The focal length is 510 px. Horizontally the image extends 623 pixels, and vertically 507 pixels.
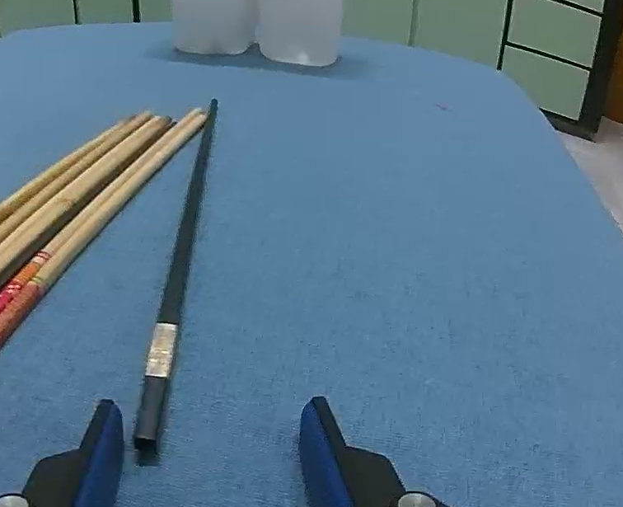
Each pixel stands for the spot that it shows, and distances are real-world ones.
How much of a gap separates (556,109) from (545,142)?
5.937 ft

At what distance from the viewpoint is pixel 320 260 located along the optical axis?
0.189m

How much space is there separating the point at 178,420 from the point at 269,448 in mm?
26

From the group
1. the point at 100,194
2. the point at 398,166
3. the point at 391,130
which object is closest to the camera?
the point at 100,194

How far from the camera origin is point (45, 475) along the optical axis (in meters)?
0.078

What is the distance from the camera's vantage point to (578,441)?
134 mm

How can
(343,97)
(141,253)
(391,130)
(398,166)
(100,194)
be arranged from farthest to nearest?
(343,97) → (391,130) → (398,166) → (100,194) → (141,253)

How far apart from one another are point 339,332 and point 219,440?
54mm

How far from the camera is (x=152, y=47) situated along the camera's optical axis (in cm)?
42.1

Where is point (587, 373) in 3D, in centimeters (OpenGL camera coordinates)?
(10.0, -4.0, -15.7)

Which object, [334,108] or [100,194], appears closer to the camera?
[100,194]

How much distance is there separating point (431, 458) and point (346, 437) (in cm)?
2.4

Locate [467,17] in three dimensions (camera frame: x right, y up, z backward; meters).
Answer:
(0.644, 0.908, -1.765)

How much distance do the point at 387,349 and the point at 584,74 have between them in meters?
2.040

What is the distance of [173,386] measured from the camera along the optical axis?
5.35 inches

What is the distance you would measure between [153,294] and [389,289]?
8.3 cm

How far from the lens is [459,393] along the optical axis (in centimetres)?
14.5

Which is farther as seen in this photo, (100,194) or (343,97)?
(343,97)

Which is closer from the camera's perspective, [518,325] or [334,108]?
[518,325]

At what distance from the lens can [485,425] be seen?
13.7cm

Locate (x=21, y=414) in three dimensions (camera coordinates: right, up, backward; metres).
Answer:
(-0.080, -0.045, -0.119)

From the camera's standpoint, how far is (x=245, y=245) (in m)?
0.192

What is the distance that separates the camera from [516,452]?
0.427 ft
